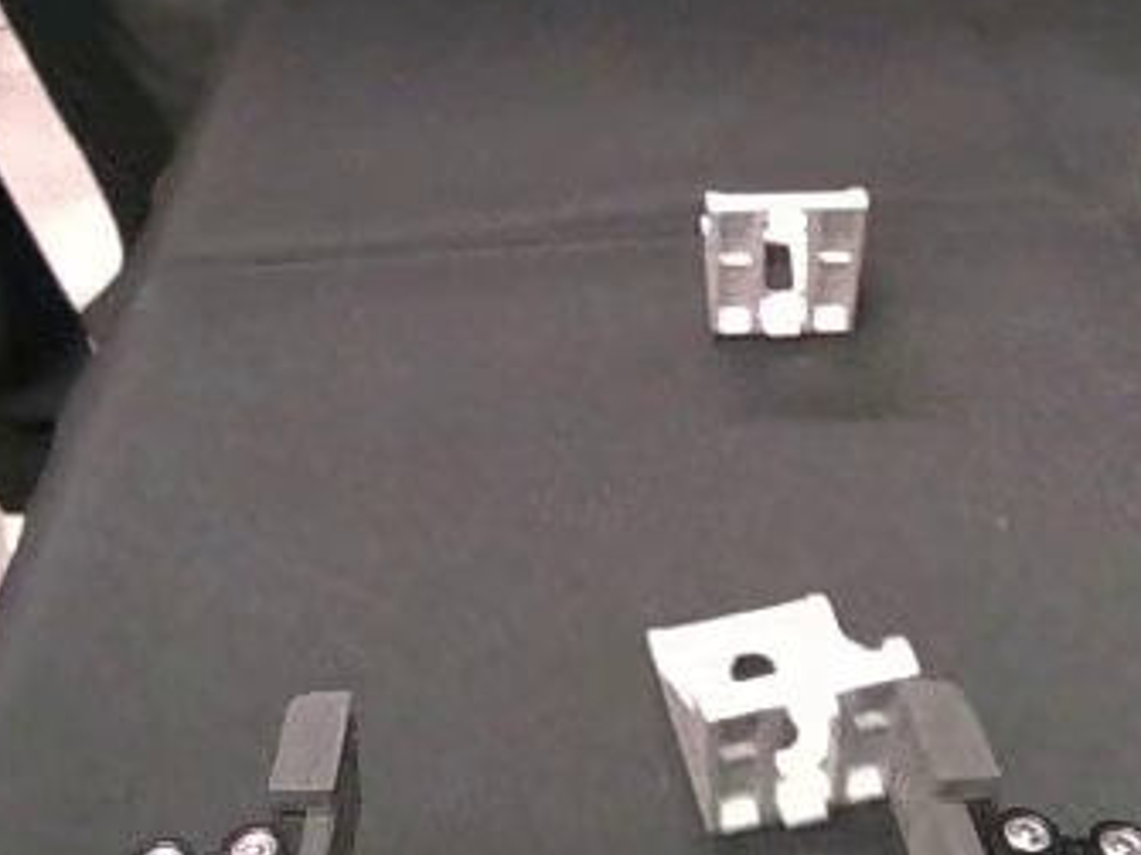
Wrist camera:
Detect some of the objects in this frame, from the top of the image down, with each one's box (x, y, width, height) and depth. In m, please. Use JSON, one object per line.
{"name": "white metal bracket", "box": [702, 187, 167, 150], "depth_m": 0.310}
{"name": "white metal bracket", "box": [647, 593, 273, 242], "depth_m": 0.211}

